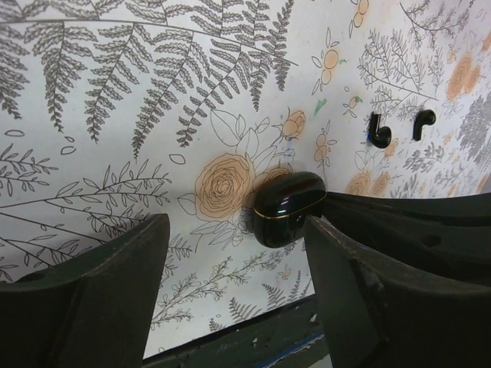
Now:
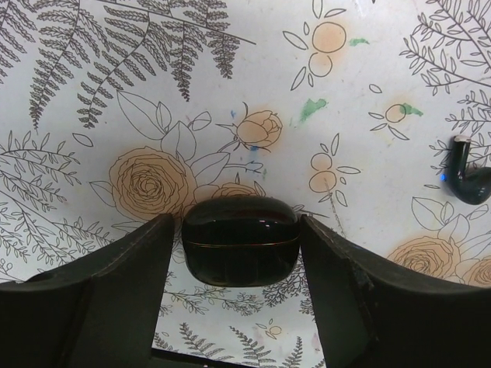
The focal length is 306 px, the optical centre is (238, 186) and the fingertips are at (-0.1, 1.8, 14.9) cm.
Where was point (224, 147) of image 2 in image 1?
[274, 141]
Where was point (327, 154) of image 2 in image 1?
[324, 134]
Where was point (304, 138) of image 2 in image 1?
[315, 126]
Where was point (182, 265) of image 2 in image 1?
[239, 245]
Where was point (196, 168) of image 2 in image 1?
[256, 162]
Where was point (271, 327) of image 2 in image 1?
[285, 271]
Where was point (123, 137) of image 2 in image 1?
[209, 149]
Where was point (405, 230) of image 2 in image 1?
[351, 174]
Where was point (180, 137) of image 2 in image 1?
[249, 140]
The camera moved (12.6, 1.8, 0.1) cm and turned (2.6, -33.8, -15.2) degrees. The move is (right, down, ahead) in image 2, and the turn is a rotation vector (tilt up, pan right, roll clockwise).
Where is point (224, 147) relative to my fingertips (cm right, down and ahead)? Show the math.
Match in image 1: (274, 141)
Lens distortion: small
Corrected for the turn = (274, 141) rotated by (-2.6, 33.8, 15.2) degrees = (510, 187)
Shift in x = 510 - 224 = 286 px
Pixels from centre = 510 - 238 = 272 px
Depth = (focal length * move right - pixels from centre * move ahead) / shift = (306 * 12.6 - 272 * 0.1) / 286 = (3855.6 - 27.2) / 286 = 3828.4 / 286 = 13.4 cm
Right of the camera = (x - centre x) * depth / focal length = (224 - 238) * 13.4 / 306 = -0.6 cm
Down from the camera = (y - centre y) * depth / focal length = (147 - 186) * 13.4 / 306 = -1.7 cm
From the fingertips = (right, down, depth) - fingertips = (-0.6, -1.7, 13.4) - (-0.1, 1.8, 14.9) = (-0.5, -3.5, -1.5) cm
Is that point where the fingertips would close? no
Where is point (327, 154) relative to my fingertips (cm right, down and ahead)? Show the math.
Match in image 1: (324, 134)
Lens distortion: small
Corrected for the turn = (324, 134) rotated by (-2.6, 33.8, 15.2) degrees = (609, 195)
Shift in x = 609 - 327 = 282 px
Pixels from centre = 609 - 238 = 371 px
Depth = (focal length * move right - pixels from centre * move ahead) / shift = (306 * 12.6 - 371 * 0.1) / 282 = (3855.6 - 37.1) / 282 = 3818.5 / 282 = 13.5 cm
Right of the camera = (x - centre x) * depth / focal length = (327 - 238) * 13.5 / 306 = 3.9 cm
Down from the camera = (y - centre y) * depth / focal length = (154 - 186) * 13.5 / 306 = -1.4 cm
From the fingertips = (right, down, depth) - fingertips = (3.9, -1.4, 13.5) - (-0.1, 1.8, 14.9) = (4.0, -3.2, -1.4) cm
Is that point where the fingertips would close? no
